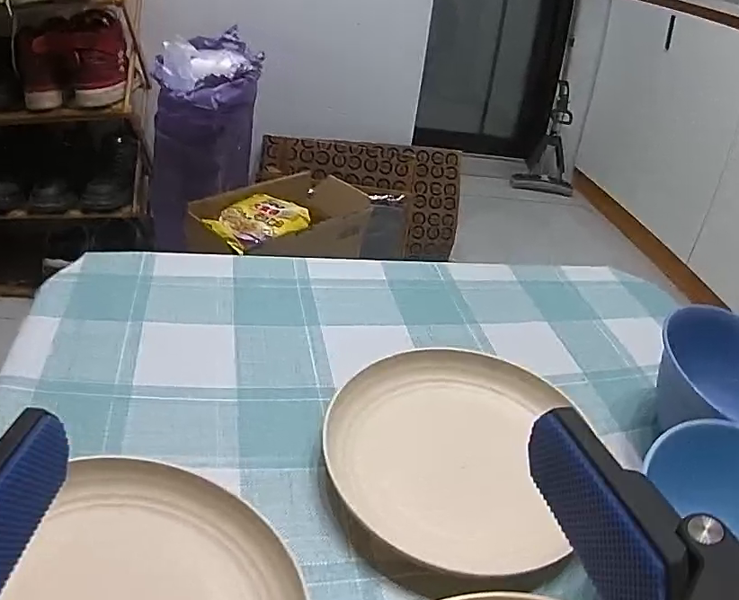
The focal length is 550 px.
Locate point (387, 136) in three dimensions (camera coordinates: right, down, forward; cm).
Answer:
(4.7, -39.6, 129.9)

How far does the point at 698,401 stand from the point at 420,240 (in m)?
1.06

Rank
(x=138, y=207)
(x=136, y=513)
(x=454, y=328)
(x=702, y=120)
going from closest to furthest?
(x=136, y=513) → (x=454, y=328) → (x=138, y=207) → (x=702, y=120)

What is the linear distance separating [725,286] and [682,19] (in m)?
0.87

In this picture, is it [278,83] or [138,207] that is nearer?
[138,207]

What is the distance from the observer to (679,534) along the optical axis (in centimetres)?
7.2

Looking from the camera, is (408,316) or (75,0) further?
(75,0)

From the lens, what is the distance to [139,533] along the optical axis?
27.4 centimetres

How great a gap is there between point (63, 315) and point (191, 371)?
0.13 m

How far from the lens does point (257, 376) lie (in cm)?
40.9

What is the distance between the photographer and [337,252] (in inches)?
40.88

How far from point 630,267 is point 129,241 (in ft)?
4.95

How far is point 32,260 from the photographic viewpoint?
1.13 metres

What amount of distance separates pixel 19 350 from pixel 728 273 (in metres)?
1.67

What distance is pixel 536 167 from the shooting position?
2.09m

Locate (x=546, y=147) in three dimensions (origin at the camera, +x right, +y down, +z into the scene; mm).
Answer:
(718, -590, 2071)

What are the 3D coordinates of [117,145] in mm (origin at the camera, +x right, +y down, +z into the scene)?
(-526, -322, 1039)

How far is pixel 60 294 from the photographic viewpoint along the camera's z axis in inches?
17.38

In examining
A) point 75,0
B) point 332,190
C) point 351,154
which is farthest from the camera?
point 351,154

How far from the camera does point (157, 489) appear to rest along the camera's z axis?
0.29 metres

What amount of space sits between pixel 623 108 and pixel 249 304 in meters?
1.84

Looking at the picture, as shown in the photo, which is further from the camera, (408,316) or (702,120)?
(702,120)

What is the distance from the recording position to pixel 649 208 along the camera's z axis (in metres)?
1.73
